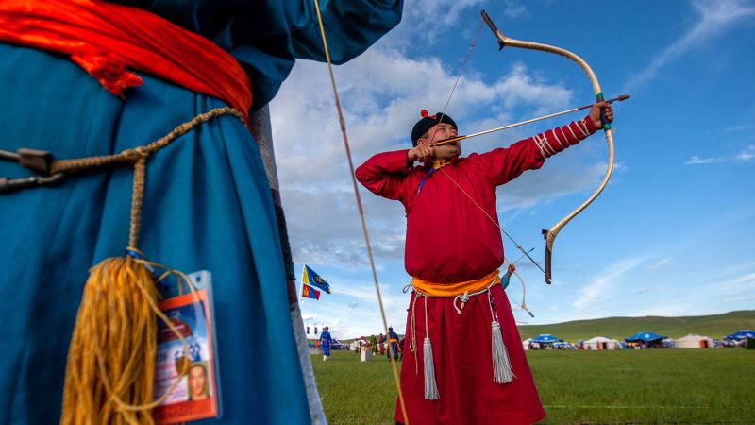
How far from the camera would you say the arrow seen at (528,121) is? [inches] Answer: About 110.1 inches
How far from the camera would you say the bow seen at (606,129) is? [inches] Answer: About 115.2 inches
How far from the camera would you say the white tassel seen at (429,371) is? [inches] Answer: About 113.3 inches
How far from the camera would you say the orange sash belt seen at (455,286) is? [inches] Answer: About 117.1 inches
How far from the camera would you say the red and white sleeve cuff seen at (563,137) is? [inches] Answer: About 115.6 inches
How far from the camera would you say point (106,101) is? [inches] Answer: About 54.7 inches
